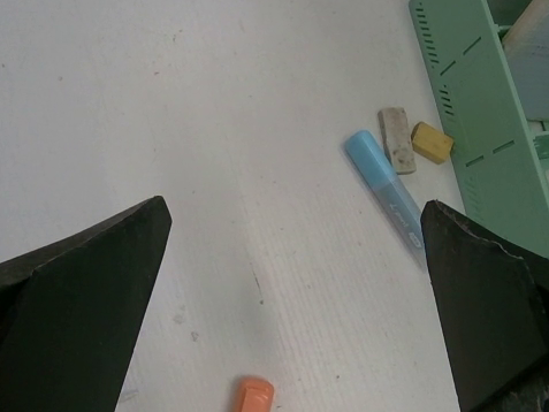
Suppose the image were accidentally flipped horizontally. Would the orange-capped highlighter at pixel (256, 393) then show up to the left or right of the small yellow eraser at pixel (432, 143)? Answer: Right.
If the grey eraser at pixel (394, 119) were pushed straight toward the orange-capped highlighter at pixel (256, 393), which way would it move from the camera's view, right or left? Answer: Left.
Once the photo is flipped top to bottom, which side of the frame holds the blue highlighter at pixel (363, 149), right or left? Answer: Right.
